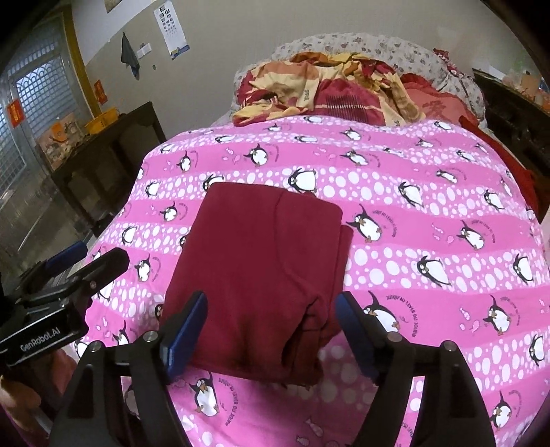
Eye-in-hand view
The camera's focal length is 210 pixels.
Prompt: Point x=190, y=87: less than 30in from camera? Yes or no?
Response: no

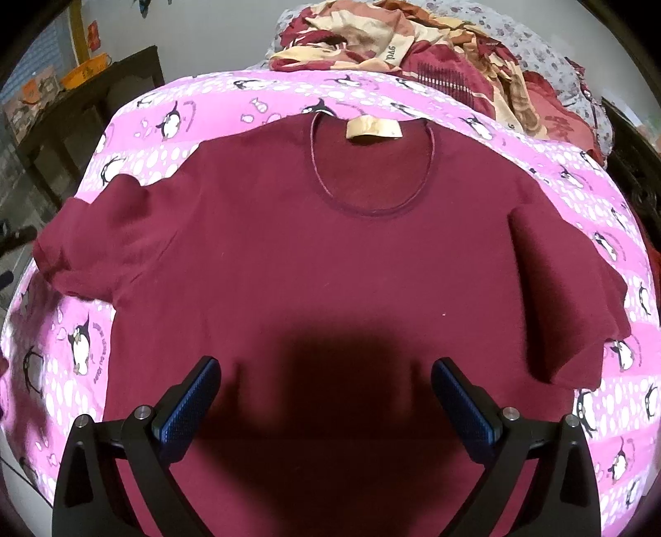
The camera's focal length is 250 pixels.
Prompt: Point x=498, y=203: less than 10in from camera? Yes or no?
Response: yes

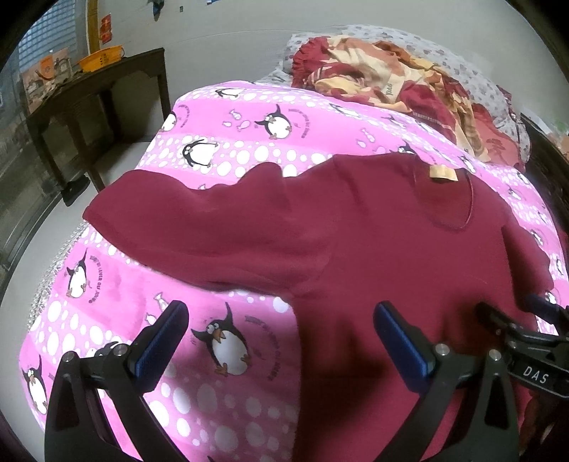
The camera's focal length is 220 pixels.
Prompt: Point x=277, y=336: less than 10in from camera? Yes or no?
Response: yes

